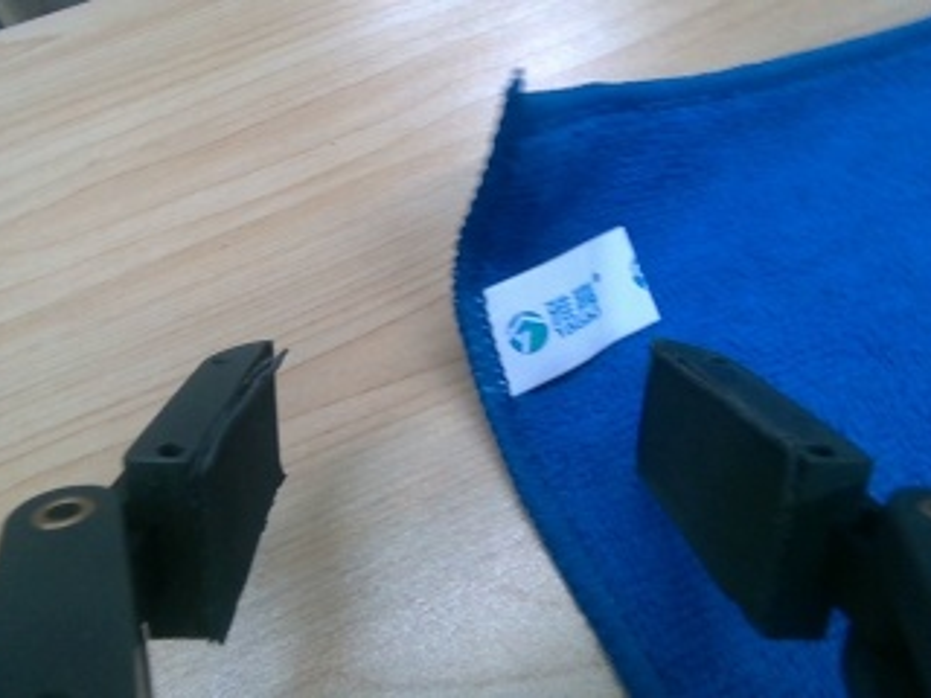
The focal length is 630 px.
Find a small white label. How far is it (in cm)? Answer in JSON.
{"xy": [574, 303], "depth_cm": 12.9}
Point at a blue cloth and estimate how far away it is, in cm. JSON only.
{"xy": [798, 175], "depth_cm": 14.6}
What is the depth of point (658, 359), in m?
0.092
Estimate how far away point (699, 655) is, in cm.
9.7
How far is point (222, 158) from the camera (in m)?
0.171
